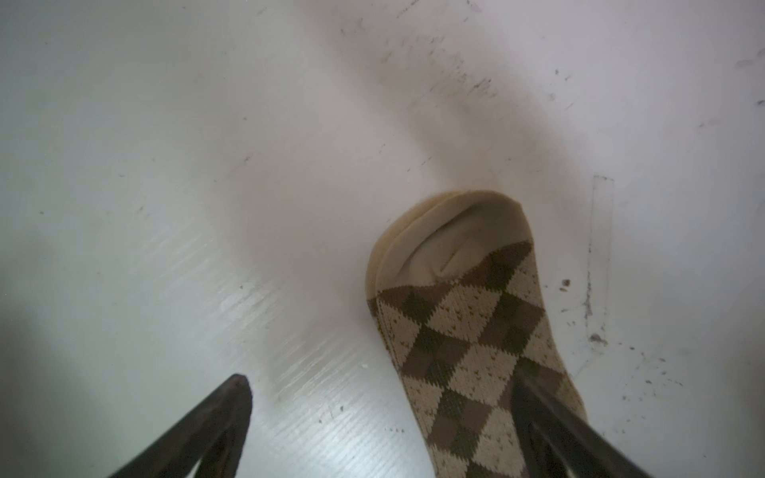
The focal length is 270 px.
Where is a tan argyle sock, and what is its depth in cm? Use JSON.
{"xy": [452, 283], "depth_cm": 13.4}
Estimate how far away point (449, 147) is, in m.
0.14
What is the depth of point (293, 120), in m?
0.13
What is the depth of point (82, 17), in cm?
12.9
